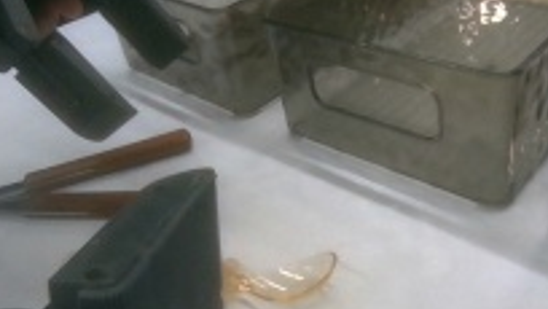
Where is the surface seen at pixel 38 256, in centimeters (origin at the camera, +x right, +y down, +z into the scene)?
(-11.9, 5.3, 32.0)

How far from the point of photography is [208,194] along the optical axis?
9.4 centimetres

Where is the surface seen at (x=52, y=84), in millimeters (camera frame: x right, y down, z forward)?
(-80, -26, 230)

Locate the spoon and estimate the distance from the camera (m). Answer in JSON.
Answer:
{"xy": [283, 278], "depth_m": 0.271}

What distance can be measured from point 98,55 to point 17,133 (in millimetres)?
118

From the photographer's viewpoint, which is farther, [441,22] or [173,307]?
[441,22]

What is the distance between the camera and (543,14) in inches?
17.54

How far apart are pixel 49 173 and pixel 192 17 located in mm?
125

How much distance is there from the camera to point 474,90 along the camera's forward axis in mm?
248

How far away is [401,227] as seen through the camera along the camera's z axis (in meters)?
0.28

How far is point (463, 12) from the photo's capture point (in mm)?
473

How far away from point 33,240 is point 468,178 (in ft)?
0.76

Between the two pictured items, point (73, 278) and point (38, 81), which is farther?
point (38, 81)

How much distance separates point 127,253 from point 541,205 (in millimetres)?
249

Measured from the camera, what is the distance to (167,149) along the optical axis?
372 mm

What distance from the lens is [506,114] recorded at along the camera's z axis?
24.6cm

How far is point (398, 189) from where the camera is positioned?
30.6 centimetres

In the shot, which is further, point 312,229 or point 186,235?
point 312,229
